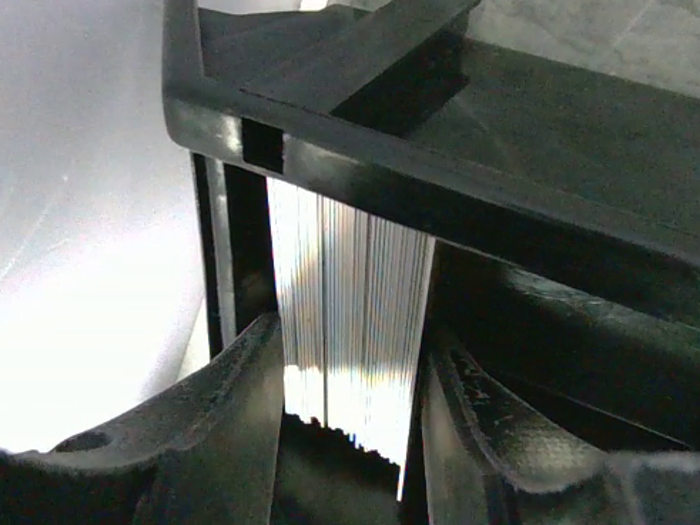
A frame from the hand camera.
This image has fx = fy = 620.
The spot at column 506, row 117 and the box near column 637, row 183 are 1.1 inches apart.
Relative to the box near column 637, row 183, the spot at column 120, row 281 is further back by 4.8 inches.
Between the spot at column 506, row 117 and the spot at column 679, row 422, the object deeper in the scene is the spot at column 679, row 422.
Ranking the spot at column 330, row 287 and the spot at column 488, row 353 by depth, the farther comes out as the spot at column 488, row 353.
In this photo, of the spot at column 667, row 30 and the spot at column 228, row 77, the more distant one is the spot at column 667, row 30.
